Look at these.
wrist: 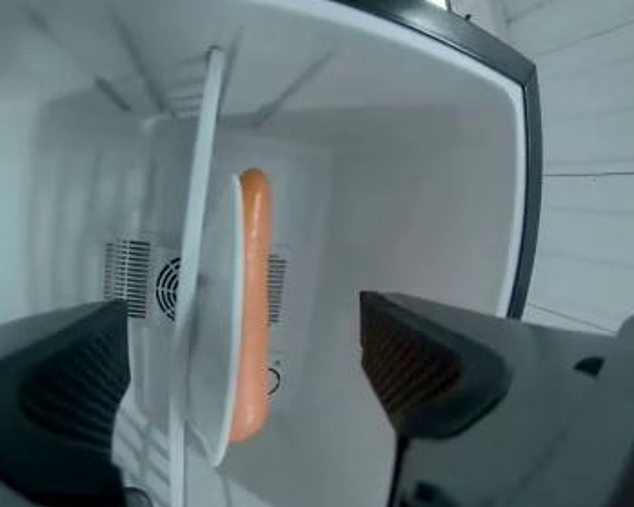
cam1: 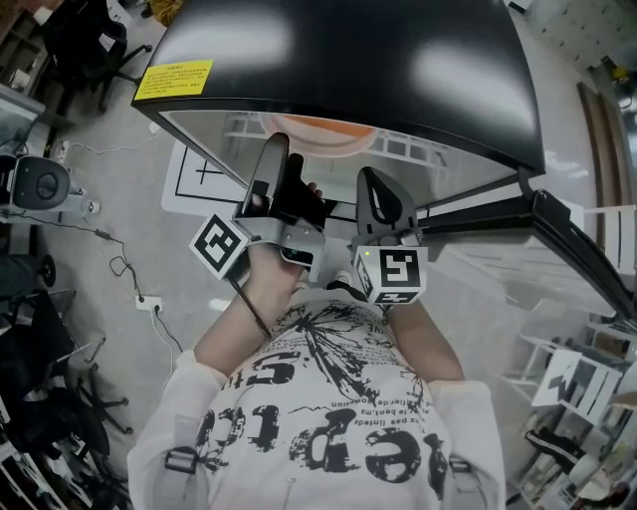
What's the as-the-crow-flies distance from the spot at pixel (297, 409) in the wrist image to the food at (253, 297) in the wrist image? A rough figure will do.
About 26cm
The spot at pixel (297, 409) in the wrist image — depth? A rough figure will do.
About 34cm
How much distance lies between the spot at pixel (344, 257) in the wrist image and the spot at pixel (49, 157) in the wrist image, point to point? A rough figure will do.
About 32cm
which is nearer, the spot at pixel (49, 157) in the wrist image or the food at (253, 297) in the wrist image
The food at (253, 297) in the wrist image
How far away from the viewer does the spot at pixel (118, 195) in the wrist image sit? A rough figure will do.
About 22cm
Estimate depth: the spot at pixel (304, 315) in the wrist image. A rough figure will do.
About 33cm
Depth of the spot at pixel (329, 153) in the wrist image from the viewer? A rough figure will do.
About 29cm
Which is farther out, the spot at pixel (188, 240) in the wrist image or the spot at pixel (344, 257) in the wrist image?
The spot at pixel (344, 257) in the wrist image
